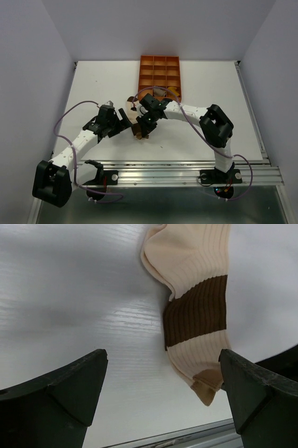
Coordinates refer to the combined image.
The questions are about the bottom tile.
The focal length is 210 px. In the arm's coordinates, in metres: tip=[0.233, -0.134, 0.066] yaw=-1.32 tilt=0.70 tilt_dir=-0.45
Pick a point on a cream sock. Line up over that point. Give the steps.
Cream sock: at (193, 263)
Spot straight below the gripper: (135, 326)
Offset right in the image ≈ 0.060 m
Offset up in the image ≈ 0.057 m
Image right, in the arm's axes = (cos(yaw), sin(yaw)) = (cos(-1.32), sin(-1.32)) = (0.248, -0.969)
Image up, in the arm's axes = (-sin(yaw), cos(yaw)) = (0.969, 0.248)
Move = offset right × image right + offset up × image up = 0.060 × (0.248, -0.969) + 0.057 × (0.969, 0.248) = (0.070, -0.044) m
New position = tip + move = (0.233, -0.134) + (0.070, -0.044) = (0.303, -0.178) m
Distance to move = √(0.070² + (-0.044)²) = 0.083 m
Already lined up (within 0.02 m)? 0.083 ≥ 0.02, so no
